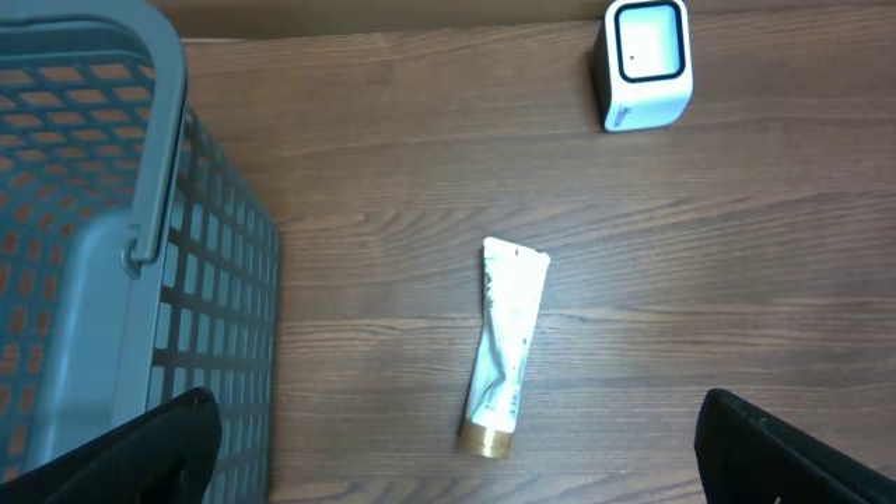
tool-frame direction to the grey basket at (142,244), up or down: down
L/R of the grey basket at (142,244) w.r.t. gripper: left
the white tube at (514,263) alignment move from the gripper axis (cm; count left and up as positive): -6.6, -14.4
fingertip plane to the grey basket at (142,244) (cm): 13.5
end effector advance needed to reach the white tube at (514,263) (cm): 34.7
